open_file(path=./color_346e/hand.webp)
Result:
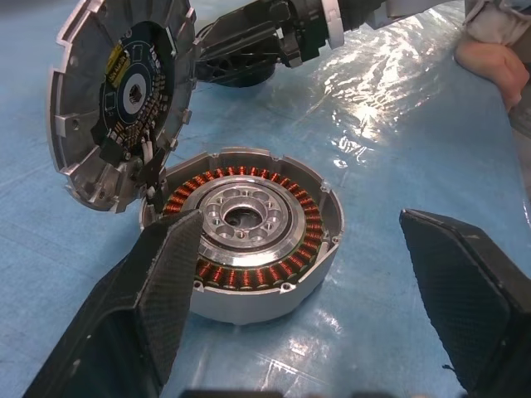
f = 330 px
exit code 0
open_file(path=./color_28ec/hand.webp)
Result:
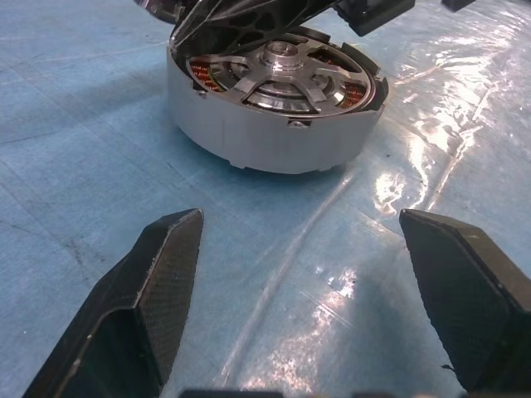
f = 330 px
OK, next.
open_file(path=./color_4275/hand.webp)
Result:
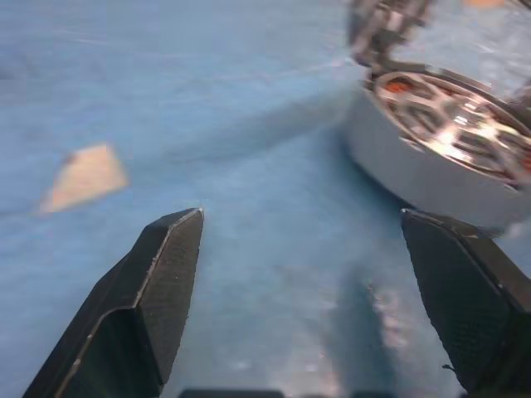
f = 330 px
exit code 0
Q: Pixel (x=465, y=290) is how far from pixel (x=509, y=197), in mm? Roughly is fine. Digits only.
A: 68
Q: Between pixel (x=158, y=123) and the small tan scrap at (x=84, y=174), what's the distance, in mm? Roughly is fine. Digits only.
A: 41
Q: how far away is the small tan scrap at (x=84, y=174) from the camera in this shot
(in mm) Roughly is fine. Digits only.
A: 119
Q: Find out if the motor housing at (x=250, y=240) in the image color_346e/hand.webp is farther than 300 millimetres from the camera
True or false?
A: False
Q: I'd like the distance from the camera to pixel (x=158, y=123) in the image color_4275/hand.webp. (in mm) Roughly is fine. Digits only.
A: 147
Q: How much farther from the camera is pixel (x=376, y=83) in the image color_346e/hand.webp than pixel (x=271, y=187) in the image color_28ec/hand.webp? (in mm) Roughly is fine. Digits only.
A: 213
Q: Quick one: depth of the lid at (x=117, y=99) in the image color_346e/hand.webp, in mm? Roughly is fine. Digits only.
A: 115
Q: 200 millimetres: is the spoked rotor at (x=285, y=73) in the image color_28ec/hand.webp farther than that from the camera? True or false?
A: False
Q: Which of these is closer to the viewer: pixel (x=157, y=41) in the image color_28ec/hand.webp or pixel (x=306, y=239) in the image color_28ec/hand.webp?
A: pixel (x=306, y=239) in the image color_28ec/hand.webp
